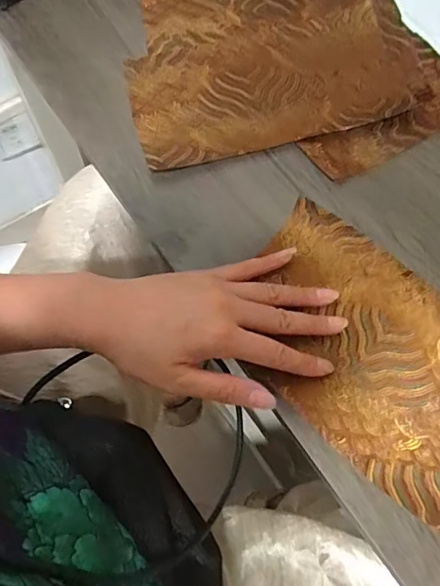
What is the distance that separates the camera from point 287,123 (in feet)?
1.419

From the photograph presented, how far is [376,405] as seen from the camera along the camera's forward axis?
0.352 metres

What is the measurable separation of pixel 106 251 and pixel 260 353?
20.5cm

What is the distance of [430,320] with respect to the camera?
36.3 cm

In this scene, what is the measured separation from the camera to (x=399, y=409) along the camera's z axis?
351mm

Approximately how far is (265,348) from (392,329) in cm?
10.4

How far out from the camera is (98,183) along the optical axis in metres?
0.486

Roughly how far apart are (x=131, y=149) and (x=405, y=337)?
0.266 meters

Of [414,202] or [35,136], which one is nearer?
[414,202]

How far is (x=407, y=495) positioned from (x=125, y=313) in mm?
216

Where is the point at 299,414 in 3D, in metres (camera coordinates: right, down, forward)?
(0.054, 0.083, 0.343)

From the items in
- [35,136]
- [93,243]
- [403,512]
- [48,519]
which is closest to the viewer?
[48,519]

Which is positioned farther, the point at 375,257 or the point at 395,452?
the point at 375,257

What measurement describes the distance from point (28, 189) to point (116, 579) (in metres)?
0.894

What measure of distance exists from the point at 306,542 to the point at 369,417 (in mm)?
154

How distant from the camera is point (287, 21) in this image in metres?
0.475

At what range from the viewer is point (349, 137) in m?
0.429

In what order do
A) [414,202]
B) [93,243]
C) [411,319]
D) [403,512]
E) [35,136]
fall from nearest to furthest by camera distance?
[403,512] < [411,319] < [414,202] < [93,243] < [35,136]

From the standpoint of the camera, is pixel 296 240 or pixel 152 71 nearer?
pixel 296 240

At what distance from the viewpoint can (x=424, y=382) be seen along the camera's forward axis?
0.356 m

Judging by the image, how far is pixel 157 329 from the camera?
0.320 m

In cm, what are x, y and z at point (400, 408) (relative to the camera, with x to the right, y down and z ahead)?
(12.5, 8.0, 35.1)

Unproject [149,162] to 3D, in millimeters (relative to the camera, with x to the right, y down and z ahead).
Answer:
(-59, -109, 415)
